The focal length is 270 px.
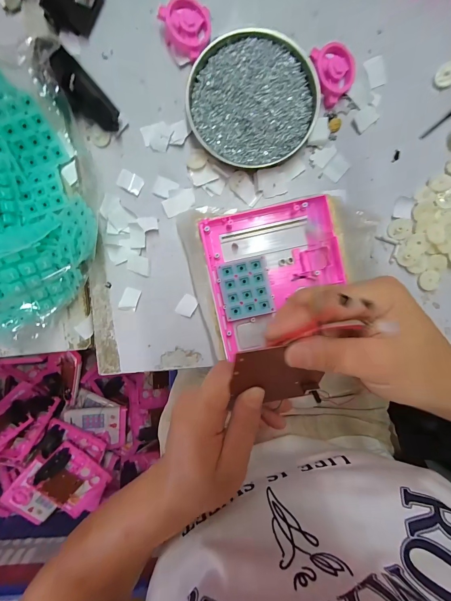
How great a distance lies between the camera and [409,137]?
30.9cm

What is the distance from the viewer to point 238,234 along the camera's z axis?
29.0cm

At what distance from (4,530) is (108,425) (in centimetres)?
45.0

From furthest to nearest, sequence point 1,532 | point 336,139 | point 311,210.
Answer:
point 1,532, point 336,139, point 311,210

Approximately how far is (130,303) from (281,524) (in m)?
0.253

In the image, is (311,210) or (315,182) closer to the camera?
(311,210)

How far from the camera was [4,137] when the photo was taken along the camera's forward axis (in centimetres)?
26.5

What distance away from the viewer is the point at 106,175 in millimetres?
310

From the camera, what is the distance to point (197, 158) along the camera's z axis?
308mm

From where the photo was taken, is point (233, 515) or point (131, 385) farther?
point (131, 385)

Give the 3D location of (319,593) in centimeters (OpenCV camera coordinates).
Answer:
(5.5, 17.2, 16.0)

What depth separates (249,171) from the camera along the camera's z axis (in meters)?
0.306

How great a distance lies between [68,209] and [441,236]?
411 millimetres

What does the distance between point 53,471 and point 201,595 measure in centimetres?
71.7

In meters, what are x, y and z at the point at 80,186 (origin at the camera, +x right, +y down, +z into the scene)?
(-0.163, -0.129, 0.307)

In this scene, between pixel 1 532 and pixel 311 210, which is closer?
pixel 311 210

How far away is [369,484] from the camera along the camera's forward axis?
20.6cm

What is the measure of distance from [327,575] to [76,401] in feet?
2.554

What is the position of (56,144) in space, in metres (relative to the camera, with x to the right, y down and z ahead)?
(-0.179, -0.166, 0.289)

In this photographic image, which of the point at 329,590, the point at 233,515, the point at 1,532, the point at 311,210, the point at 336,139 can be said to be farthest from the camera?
the point at 1,532

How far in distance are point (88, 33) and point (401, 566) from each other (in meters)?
0.547

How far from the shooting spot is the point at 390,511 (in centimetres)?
19.0

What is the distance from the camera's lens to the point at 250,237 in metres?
0.289
